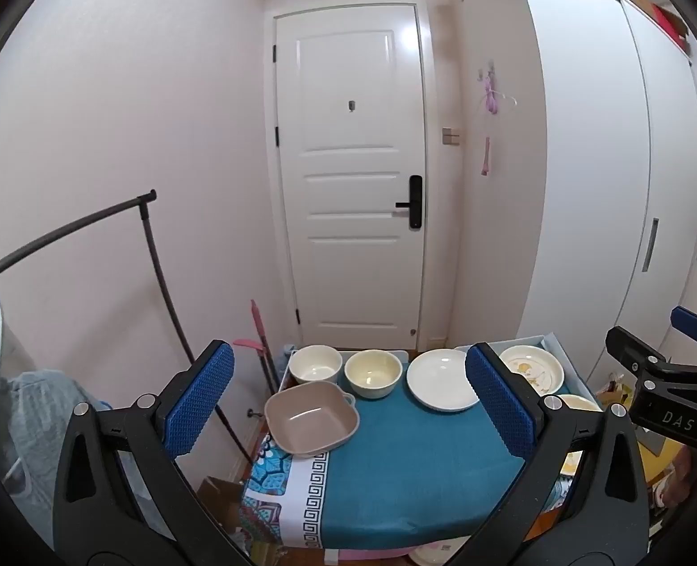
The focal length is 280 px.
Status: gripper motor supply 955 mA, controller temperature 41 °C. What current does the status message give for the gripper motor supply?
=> The gripper motor supply is at 955 mA.
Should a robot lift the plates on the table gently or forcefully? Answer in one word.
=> Gently
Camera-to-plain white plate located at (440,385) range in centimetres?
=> about 50.0 cm
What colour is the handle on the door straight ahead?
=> The door handle is black.
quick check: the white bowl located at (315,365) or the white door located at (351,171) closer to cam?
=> the white bowl
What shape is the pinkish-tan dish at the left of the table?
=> Square with rounded corners
